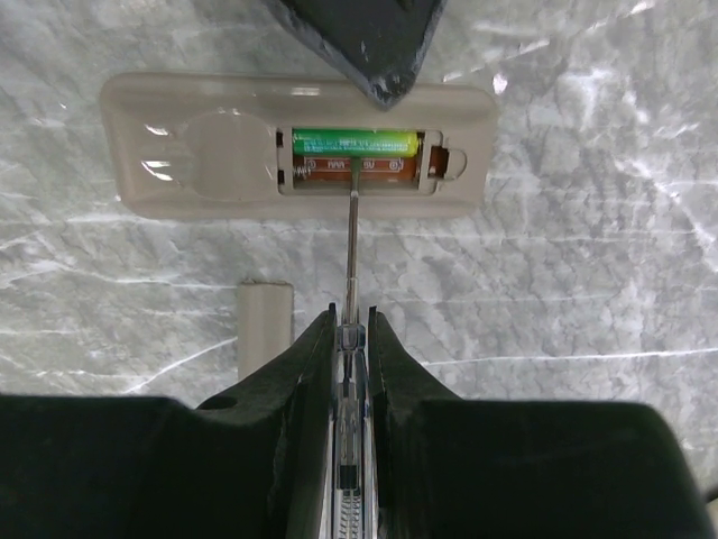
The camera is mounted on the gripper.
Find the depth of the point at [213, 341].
8.2 inches

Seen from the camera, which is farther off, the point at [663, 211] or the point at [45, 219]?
The point at [663, 211]

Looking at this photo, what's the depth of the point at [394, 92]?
5.1 inches

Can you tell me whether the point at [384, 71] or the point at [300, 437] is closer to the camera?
The point at [300, 437]

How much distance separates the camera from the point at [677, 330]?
9.9 inches

